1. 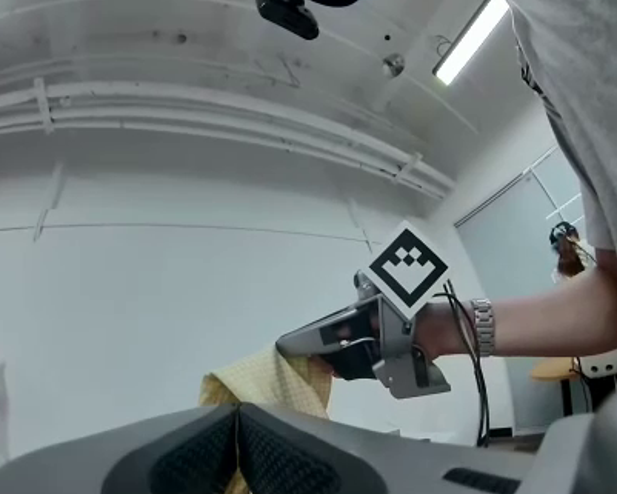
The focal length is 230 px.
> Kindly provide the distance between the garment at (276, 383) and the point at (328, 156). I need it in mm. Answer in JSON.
{"estimate_mm": 1975}
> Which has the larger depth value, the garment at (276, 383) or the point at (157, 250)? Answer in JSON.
{"estimate": "point at (157, 250)"}
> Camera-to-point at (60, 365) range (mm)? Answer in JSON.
{"estimate_mm": 577}
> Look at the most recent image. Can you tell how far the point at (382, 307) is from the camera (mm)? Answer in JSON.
{"estimate_mm": 207}
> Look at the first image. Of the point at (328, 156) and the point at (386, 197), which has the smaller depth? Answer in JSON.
{"estimate": "point at (328, 156)"}
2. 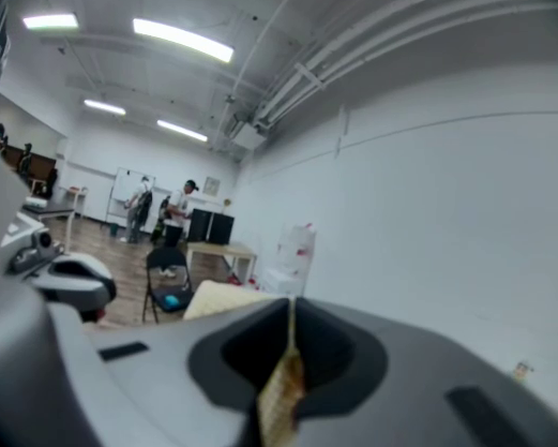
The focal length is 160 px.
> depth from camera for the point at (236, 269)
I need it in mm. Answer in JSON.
{"estimate_mm": 3313}
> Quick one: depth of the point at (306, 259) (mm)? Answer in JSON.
{"estimate_mm": 1462}
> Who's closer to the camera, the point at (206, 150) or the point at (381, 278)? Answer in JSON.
{"estimate": "point at (381, 278)"}
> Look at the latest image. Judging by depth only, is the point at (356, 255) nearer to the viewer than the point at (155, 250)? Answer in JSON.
{"estimate": true}
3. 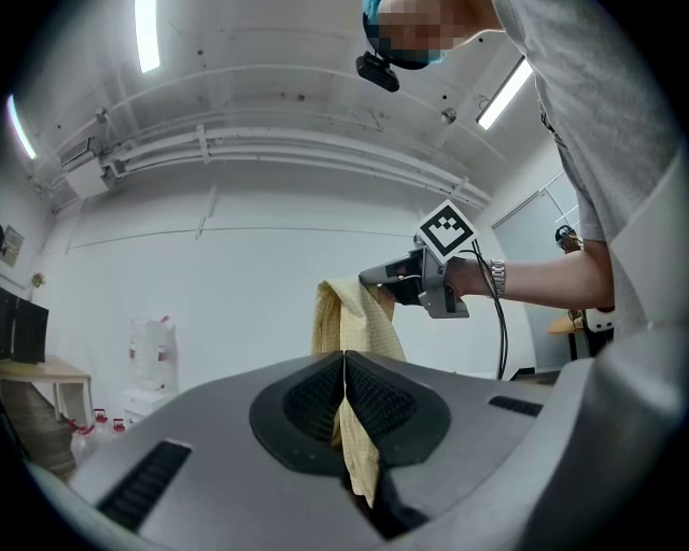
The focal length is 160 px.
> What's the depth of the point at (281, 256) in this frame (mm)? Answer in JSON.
{"estimate_mm": 1285}
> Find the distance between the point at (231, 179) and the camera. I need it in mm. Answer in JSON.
{"estimate_mm": 1494}
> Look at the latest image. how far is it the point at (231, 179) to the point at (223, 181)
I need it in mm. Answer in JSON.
{"estimate_mm": 102}
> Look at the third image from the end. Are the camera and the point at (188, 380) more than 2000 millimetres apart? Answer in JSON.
{"estimate": false}
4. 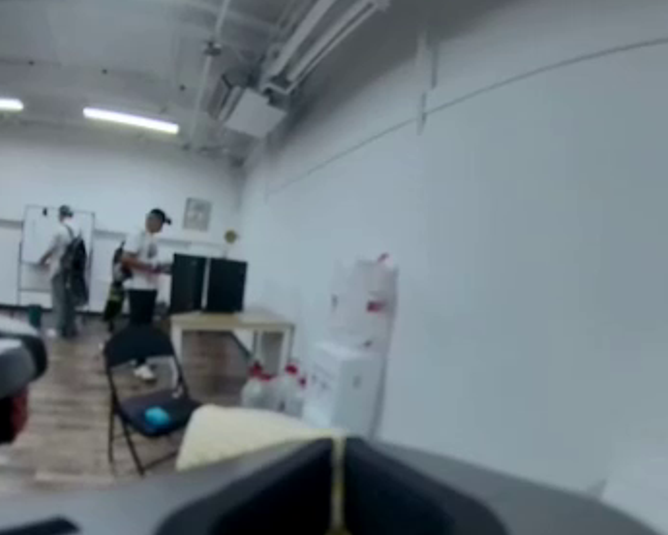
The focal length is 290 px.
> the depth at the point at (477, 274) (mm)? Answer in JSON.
{"estimate_mm": 1103}
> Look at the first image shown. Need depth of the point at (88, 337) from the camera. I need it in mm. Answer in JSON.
{"estimate_mm": 722}
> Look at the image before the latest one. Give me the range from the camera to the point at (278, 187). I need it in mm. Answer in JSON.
{"estimate_mm": 1593}
